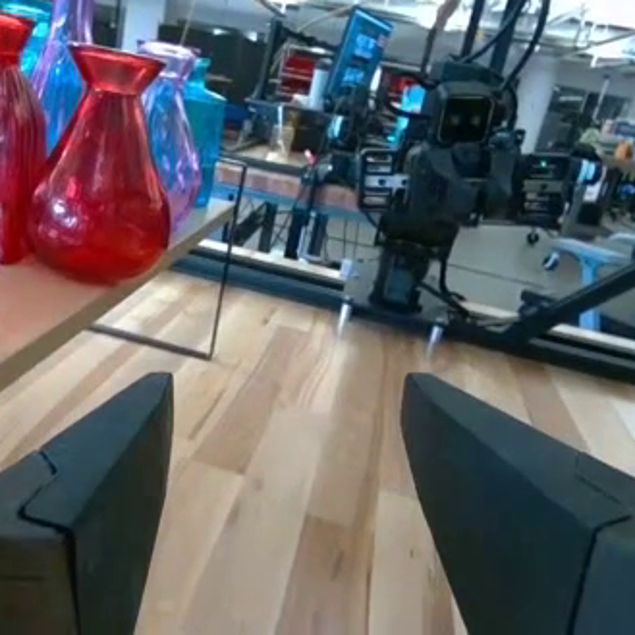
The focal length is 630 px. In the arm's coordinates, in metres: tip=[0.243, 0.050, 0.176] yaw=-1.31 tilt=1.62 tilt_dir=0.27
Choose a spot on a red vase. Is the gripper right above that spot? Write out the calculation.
Red vase: at (101, 213)
Going straight down, the gripper lands: below the picture
Offset right in the picture ≈ -0.071 m
Offset up in the picture ≈ 0.175 m
Picture right, in the arm's axes = (cos(yaw), sin(yaw)) = (cos(-1.31), sin(-1.31)) = (0.258, -0.966)
Picture up, in the arm's axes = (-sin(yaw), cos(yaw)) = (0.966, 0.258)
Move = offset right × picture right + offset up × picture up = -0.071 × (0.258, -0.966) + 0.175 × (0.966, 0.258) = (0.151, 0.114) m
Goal = tip + move = (0.243, 0.050) + (0.151, 0.114) = (0.394, 0.164) m
Distance to move = √(0.151² + 0.114²) = 0.189 m
Lined up (within 0.02 m)? 0.189 ≥ 0.02, so no
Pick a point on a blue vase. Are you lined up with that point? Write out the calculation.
Blue vase: at (203, 103)
Going straight down, the gripper lands: below the picture
Offset right in the picture ≈ -0.046 m
Offset up in the picture ≈ 0.382 m
Picture right, in the arm's axes = (cos(yaw), sin(yaw)) = (cos(-1.31), sin(-1.31)) = (0.258, -0.966)
Picture up, in the arm's axes = (-sin(yaw), cos(yaw)) = (0.966, 0.258)
Move = offset right × picture right + offset up × picture up = -0.046 × (0.258, -0.966) + 0.382 × (0.966, 0.258) = (0.357, 0.143) m
Goal = tip + move = (0.243, 0.050) + (0.357, 0.143) = (0.600, 0.193) m
Distance to move = √(0.357² + 0.143²) = 0.385 m
Lined up (within 0.02 m)? 0.385 ≥ 0.02, so no
